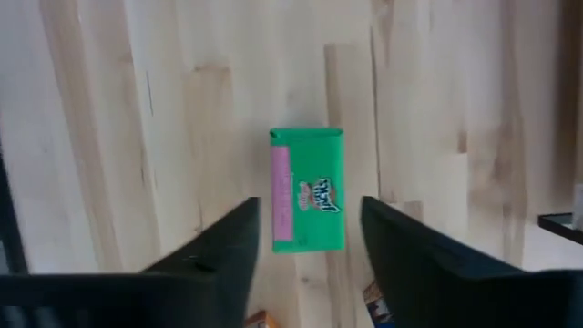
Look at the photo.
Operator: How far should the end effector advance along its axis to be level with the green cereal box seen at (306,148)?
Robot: ~60 millimetres
